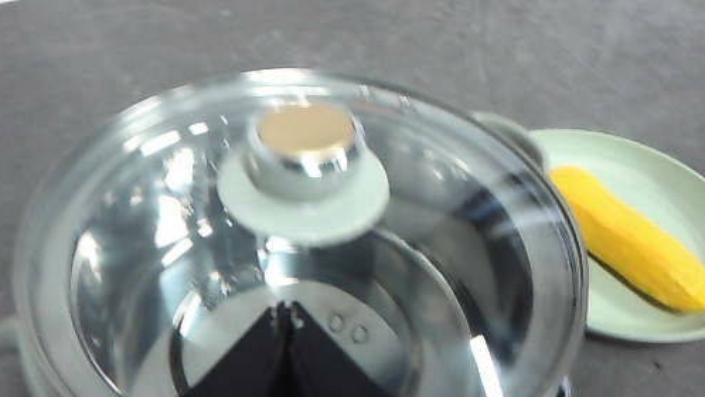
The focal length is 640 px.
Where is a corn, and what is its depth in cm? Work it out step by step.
Location: (632, 240)
Edges: (608, 269), (648, 219)
Size in the image = √((648 - 608)² + (269 - 219)²) = 64 px
True size ≈ 4.2 cm
Depth = focal length · true size / size in the image = 640 · 4.2 / 64 = 42.0 cm
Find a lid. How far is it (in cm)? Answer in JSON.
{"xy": [303, 209], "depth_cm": 24.7}
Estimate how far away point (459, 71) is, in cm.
62.9
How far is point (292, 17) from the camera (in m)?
0.703
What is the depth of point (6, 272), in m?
0.443
